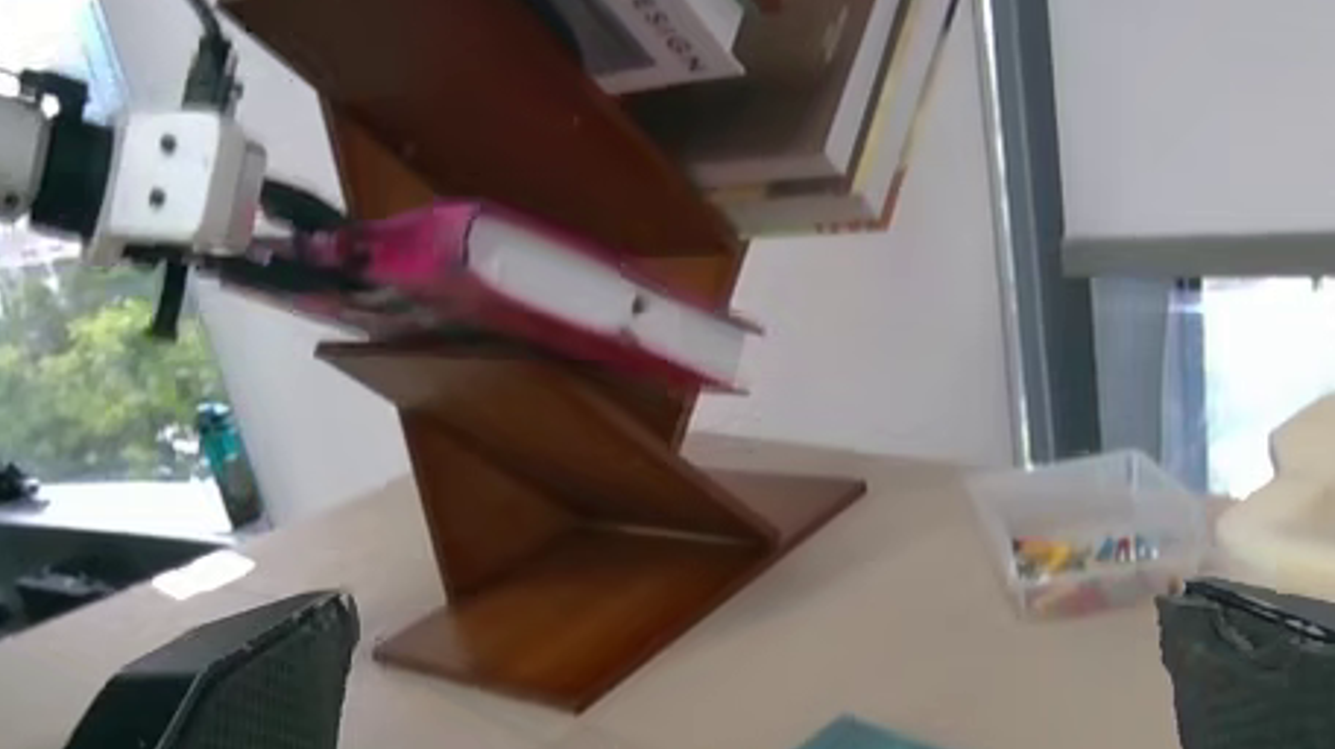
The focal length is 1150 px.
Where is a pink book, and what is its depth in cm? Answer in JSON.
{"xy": [487, 267], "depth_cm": 45.4}
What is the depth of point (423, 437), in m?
0.657
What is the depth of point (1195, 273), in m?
0.810
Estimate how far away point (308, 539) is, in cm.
85.8
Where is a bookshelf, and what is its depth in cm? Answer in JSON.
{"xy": [586, 542], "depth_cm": 71.2}
